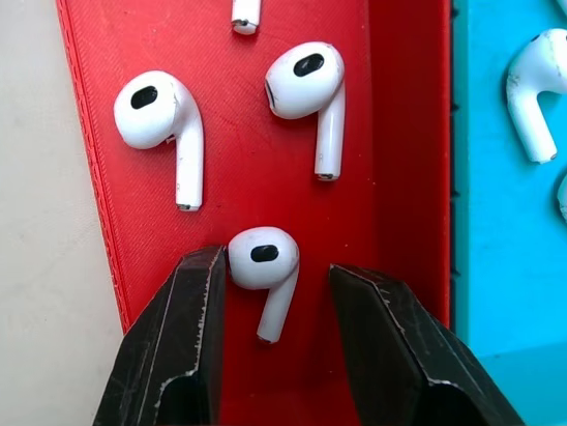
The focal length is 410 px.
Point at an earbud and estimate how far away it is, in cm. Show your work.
Location: (155, 109)
Endpoints: (129, 82), (202, 171)
Span in the image = √((202 - 129)² + (171 - 82)²) = 115 px
Physical span ≈ 2.4 cm
Distance from the camera = focal length · physical span / span in the image = 410 · 2.4 / 115 = 8.6 cm
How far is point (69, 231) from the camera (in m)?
0.096
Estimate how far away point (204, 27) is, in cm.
9.3
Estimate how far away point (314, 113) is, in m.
0.099
